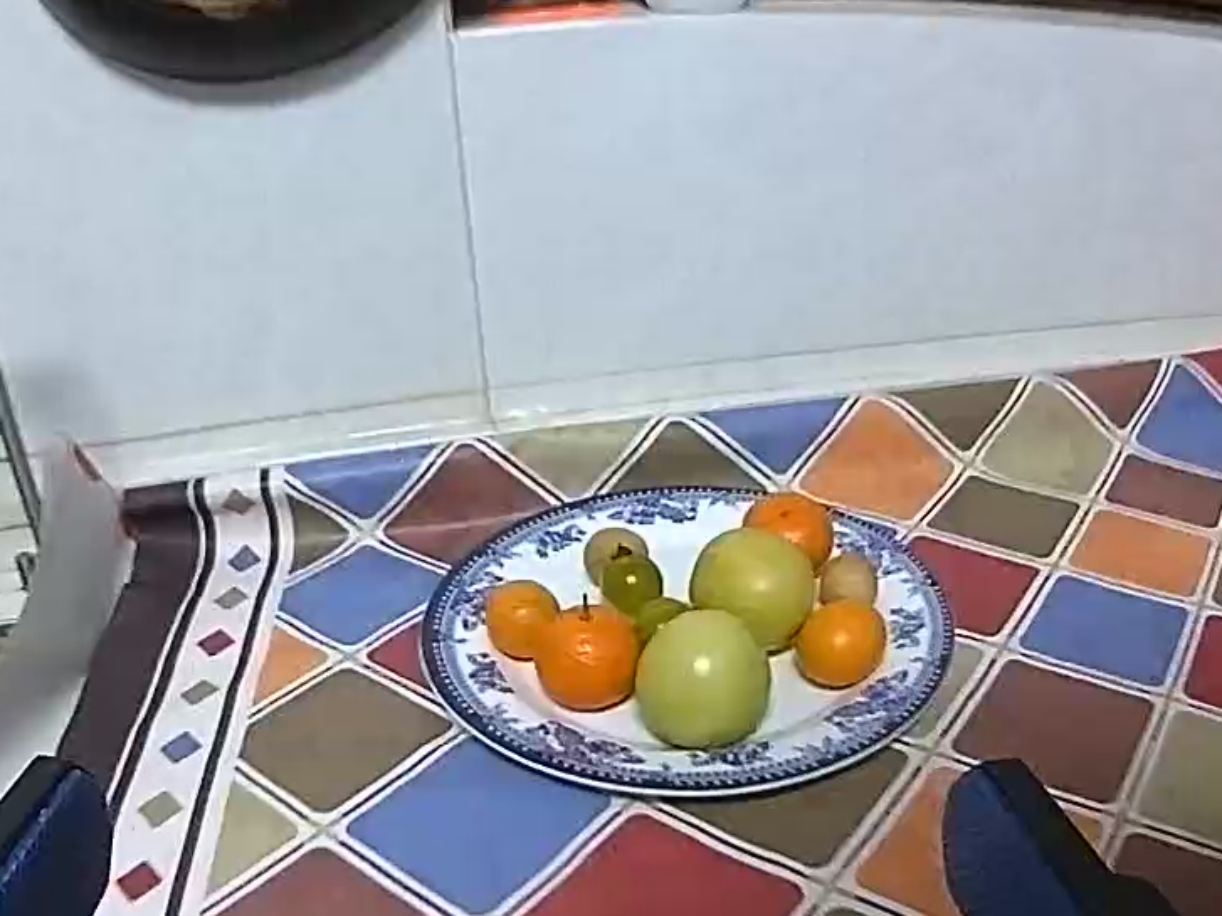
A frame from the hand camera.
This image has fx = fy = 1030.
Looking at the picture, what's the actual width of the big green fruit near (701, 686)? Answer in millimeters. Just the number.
48
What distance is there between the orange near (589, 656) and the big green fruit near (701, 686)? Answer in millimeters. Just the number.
48
